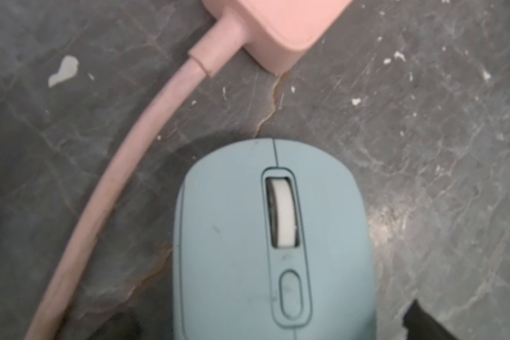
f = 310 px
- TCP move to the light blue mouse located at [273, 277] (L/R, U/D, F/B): right 0.1 centimetres, up 2.6 centimetres, back 0.7 centimetres
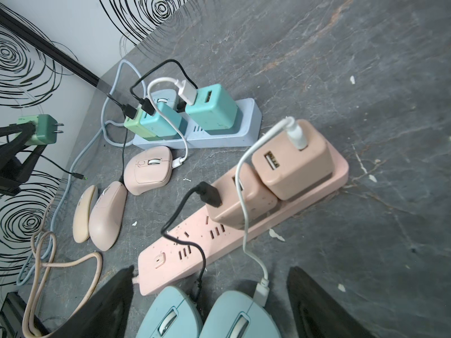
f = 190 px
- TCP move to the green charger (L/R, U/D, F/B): left 26.9 centimetres, up 0.5 centimetres, forward 23.2 centimetres
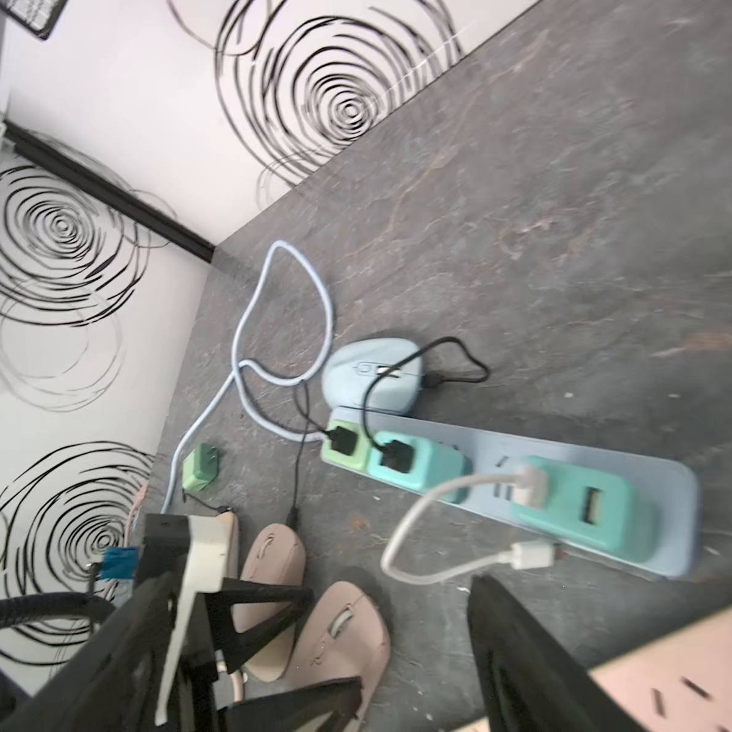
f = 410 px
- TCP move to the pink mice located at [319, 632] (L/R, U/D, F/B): left 0.2 centimetres, down 18.6 centimetres, forward 10.8 centimetres
